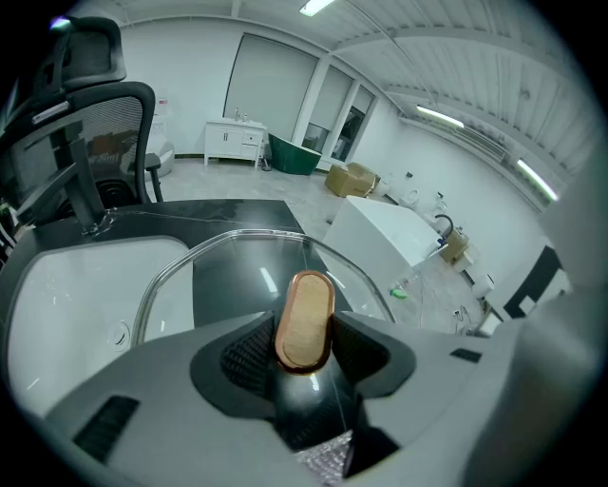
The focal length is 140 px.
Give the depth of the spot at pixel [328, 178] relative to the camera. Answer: The spot at pixel [328, 178] sits about 286 centimeters away.
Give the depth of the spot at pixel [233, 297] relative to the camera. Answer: The spot at pixel [233, 297] sits about 14 centimeters away.
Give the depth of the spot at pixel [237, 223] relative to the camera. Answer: The spot at pixel [237, 223] sits about 23 centimeters away.
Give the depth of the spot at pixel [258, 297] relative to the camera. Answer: The spot at pixel [258, 297] sits about 15 centimeters away.
